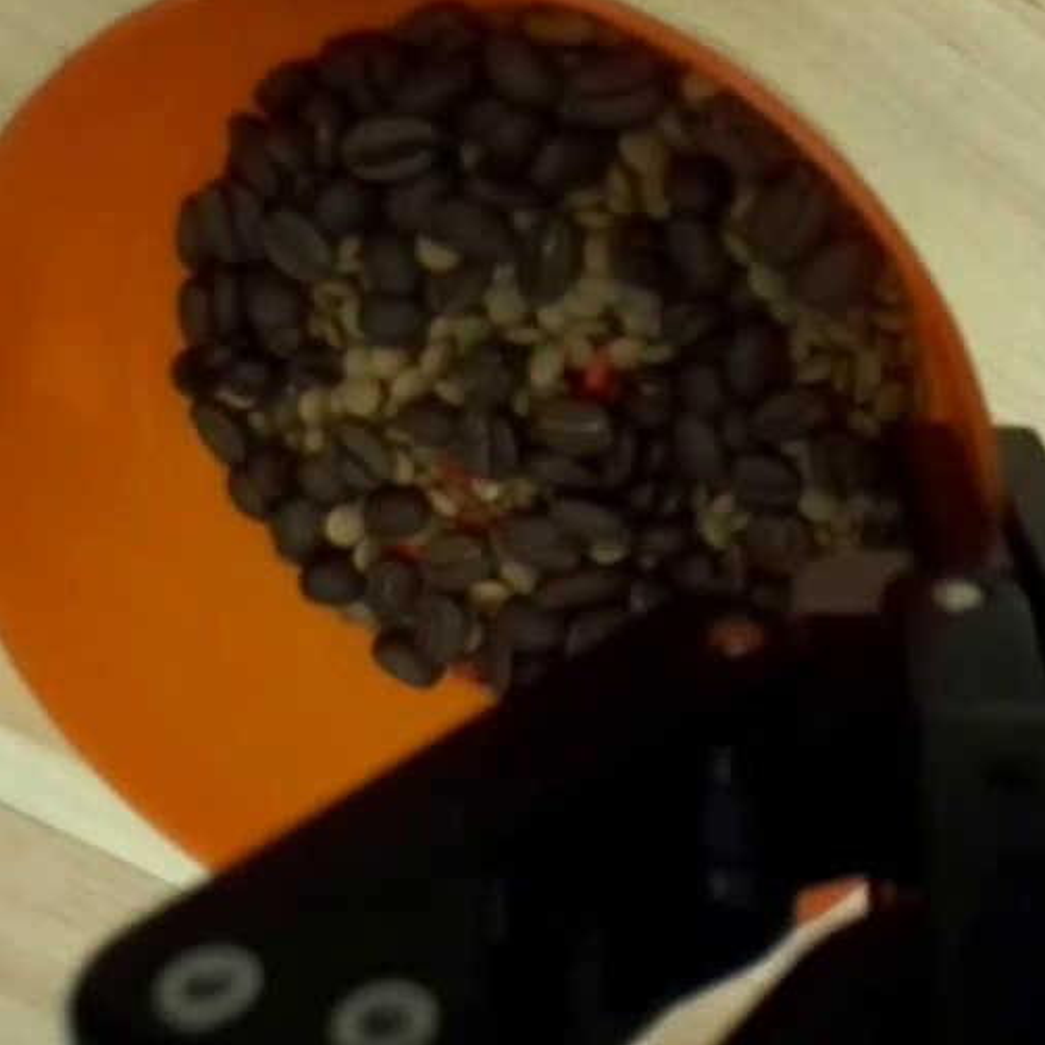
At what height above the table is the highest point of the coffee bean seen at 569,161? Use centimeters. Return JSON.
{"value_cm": 11.0}
